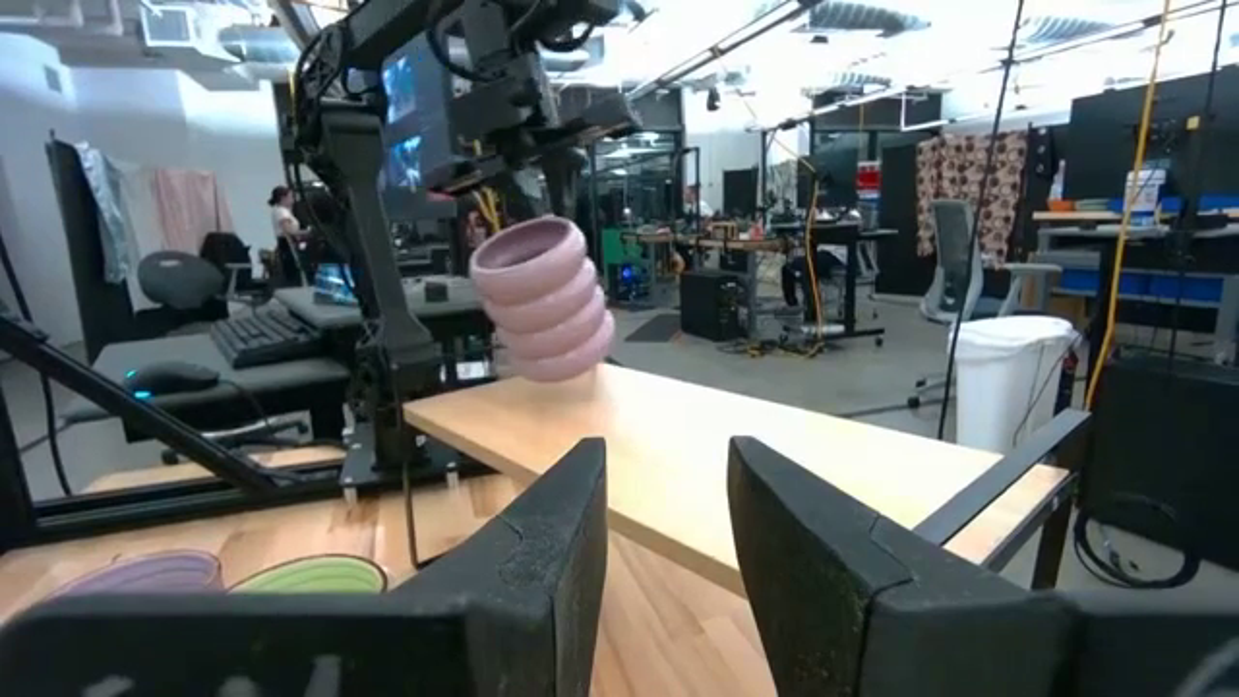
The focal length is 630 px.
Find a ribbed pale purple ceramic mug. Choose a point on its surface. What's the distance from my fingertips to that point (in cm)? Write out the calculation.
Where the fingertips would meet: pixel (675, 457), depth ≈ 10.9 cm
Ribbed pale purple ceramic mug: pixel (531, 270), depth ≈ 43.8 cm
Forward = object depth − fingertip depth = 43.8 − 10.9 = 32.9 cm
Right of the fingertips ≈ -6.9 cm
Down from the fingertips ≈ -7.5 cm
Total distance = √(forward² + right² + down²) = √(32.9² + (-6.9)² + (-7.5)²) = 34.4 cm
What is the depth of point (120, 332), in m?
3.441
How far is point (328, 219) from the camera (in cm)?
67.2
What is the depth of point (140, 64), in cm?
416.9
